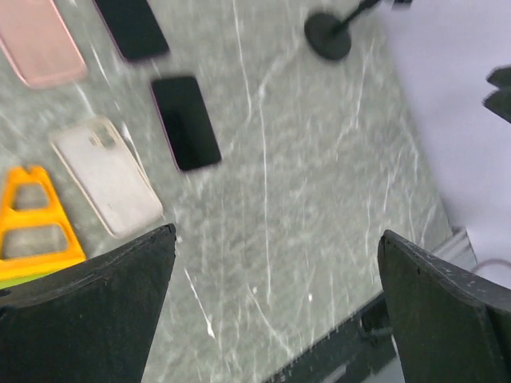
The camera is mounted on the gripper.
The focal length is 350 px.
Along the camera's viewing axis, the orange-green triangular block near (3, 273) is 36.3 cm out.
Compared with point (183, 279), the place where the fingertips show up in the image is higher.
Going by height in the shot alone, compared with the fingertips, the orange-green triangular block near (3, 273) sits lower.
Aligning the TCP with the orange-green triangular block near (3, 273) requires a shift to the left.
